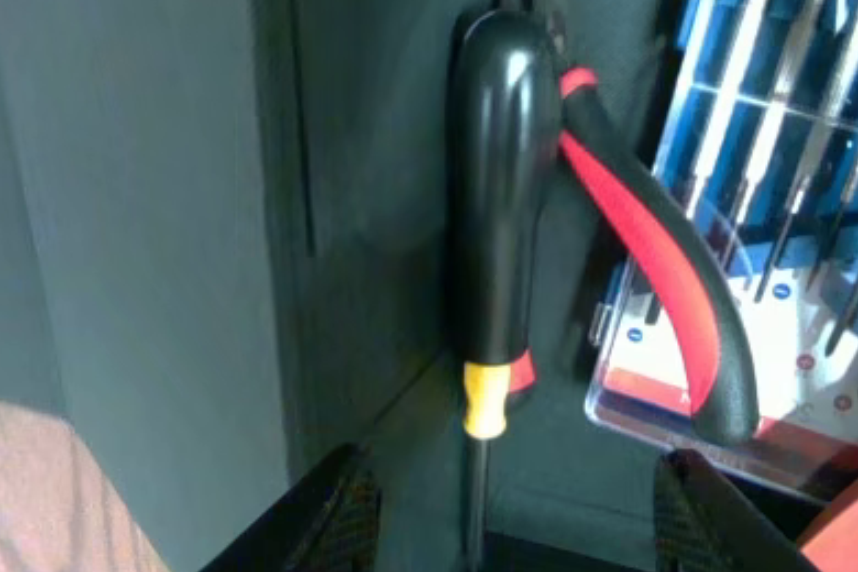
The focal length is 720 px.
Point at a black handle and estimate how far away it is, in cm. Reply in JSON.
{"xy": [502, 113], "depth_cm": 14.3}
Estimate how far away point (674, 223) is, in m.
0.139
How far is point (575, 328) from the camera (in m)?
0.188
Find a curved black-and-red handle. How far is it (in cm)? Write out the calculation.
Position in the image: (654, 229)
Opposite edges: (572, 68), (750, 437)
Apparent size = sqrt((750 - 572)^2 + (437 - 68)^2) = 410 px
Physical size: about 8.5 cm
Depth = focal length * physical size / apparent size = 720 * 8.5 / 410 = 14.9 cm
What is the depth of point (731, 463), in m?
0.184
